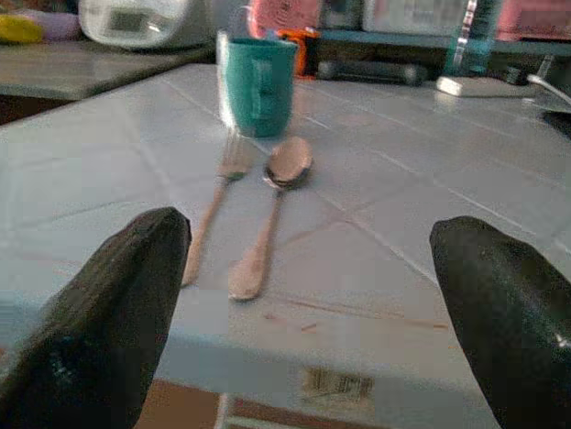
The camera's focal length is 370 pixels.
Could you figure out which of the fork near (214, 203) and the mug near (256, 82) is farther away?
mug
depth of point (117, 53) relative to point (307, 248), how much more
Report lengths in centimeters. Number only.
64.8
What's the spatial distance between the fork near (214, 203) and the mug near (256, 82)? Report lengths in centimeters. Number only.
13.9
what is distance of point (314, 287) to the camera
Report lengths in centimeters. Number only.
20.0
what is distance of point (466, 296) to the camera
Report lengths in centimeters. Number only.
8.3
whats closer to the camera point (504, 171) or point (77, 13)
point (504, 171)
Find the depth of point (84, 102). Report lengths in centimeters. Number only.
50.8
